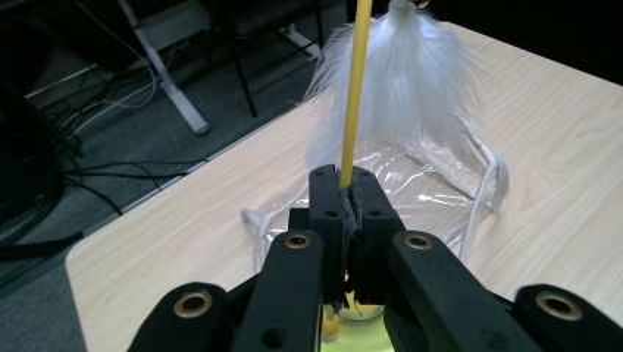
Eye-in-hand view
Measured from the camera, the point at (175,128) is 156.2 centimetres away.
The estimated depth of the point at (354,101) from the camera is 9.0 centimetres.
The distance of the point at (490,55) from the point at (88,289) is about 73.7 centimetres.
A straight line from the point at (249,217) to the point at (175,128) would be 130.1 centimetres long.
